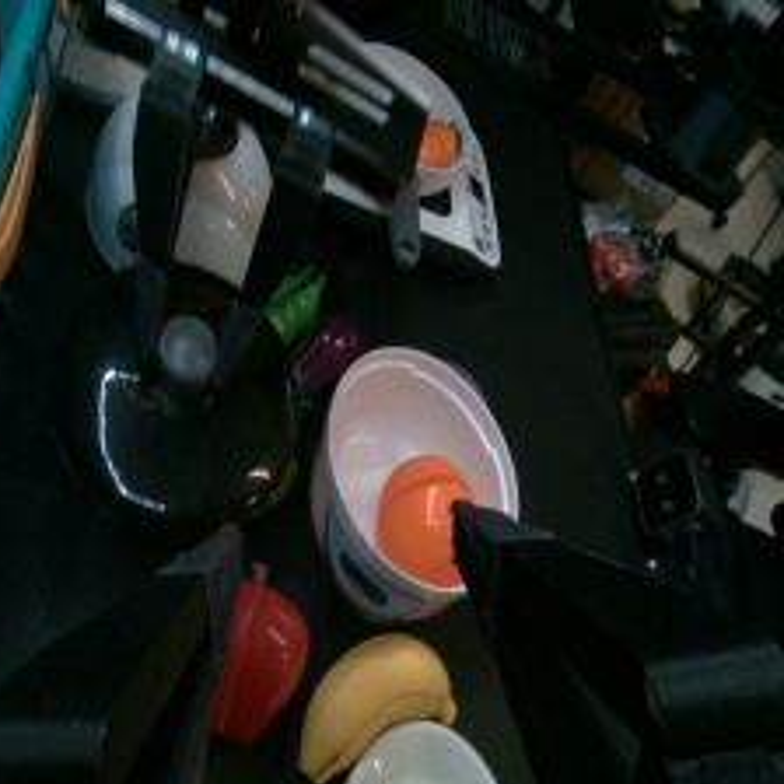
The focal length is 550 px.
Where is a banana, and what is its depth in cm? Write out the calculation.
Pixel: (379, 684)
Edges: (302, 731), (441, 665)
Apparent span = √((441 − 302)² + (731 − 665)²) = 154 px
Real span ≈ 7.3 cm
Depth = focal length × real span ÷ apparent span = 550 × 7.3 ÷ 154 = 26.1 cm
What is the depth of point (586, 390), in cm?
44.4
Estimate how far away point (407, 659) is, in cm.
26.7
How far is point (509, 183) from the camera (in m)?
0.523
